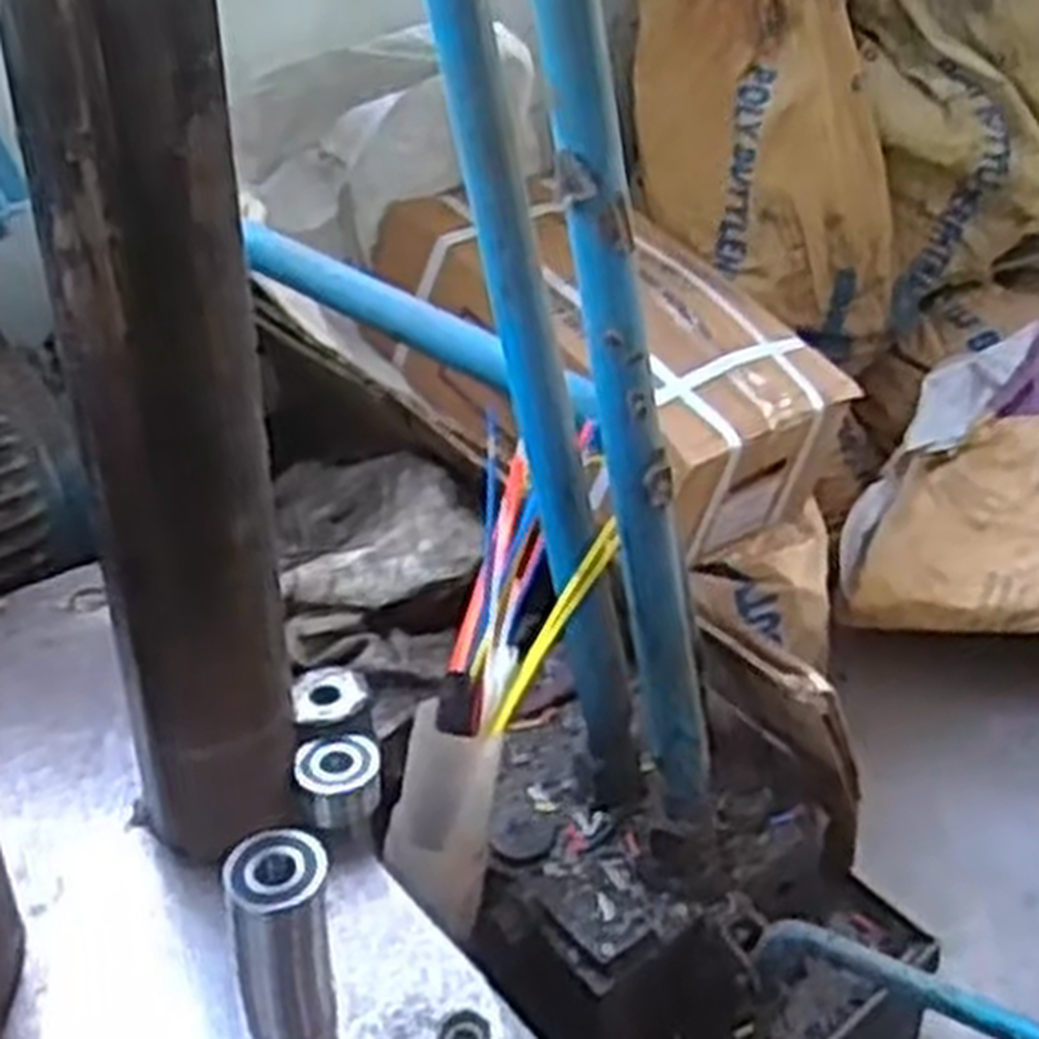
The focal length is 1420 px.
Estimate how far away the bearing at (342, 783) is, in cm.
61.7
